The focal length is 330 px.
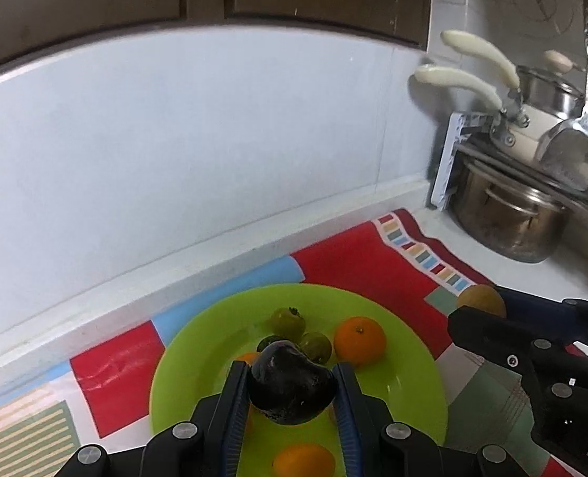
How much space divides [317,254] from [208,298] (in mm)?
127

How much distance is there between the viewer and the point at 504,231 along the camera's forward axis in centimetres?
38.4

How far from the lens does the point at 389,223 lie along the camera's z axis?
0.41m

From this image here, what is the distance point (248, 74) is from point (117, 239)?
0.548 feet

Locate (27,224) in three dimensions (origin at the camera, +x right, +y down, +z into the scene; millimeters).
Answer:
(-188, -19, 173)

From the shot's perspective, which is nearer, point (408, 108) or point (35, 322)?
point (35, 322)

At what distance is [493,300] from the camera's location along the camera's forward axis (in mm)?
123

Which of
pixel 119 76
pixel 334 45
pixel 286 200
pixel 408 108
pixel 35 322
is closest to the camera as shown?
pixel 119 76

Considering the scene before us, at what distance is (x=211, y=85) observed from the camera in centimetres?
22.3

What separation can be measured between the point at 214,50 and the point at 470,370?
33.9 cm

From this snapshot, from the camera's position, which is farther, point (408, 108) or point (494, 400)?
point (408, 108)

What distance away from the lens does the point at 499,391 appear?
221 millimetres

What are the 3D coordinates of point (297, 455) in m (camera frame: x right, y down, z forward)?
(0.002, 0.125, 0.158)

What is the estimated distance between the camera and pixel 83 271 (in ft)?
0.72

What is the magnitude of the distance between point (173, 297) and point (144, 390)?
0.09 meters

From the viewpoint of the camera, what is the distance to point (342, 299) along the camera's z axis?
0.945 ft

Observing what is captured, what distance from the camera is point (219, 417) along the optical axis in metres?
0.08

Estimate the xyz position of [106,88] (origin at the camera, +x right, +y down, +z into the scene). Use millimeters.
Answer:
(-122, -106, 174)

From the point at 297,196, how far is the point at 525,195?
0.29 m

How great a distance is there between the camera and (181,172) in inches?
9.59

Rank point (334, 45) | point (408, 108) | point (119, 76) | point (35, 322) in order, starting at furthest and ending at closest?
point (408, 108) → point (334, 45) → point (35, 322) → point (119, 76)

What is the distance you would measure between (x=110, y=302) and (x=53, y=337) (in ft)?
0.20

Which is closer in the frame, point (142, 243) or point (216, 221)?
point (142, 243)
